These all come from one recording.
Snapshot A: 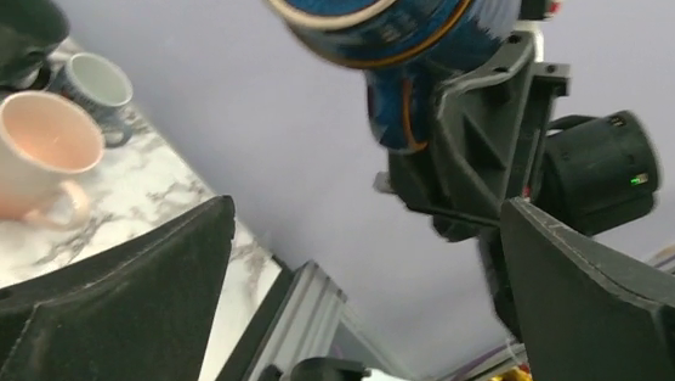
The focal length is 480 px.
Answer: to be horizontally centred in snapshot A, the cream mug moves right.
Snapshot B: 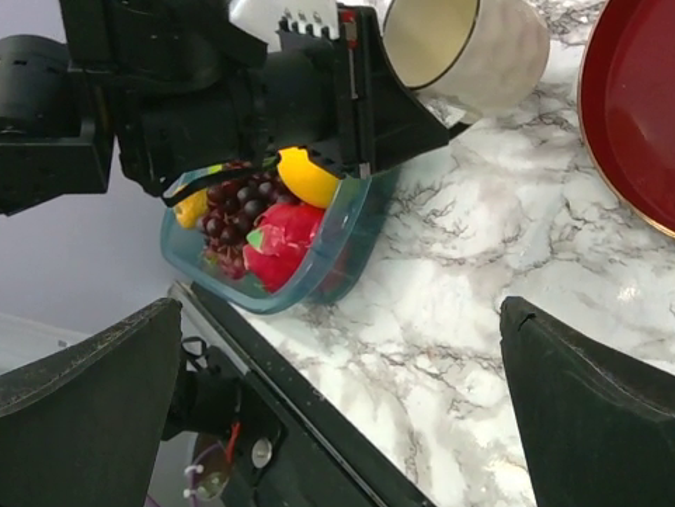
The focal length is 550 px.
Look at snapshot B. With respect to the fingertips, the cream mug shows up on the right side of the frame.
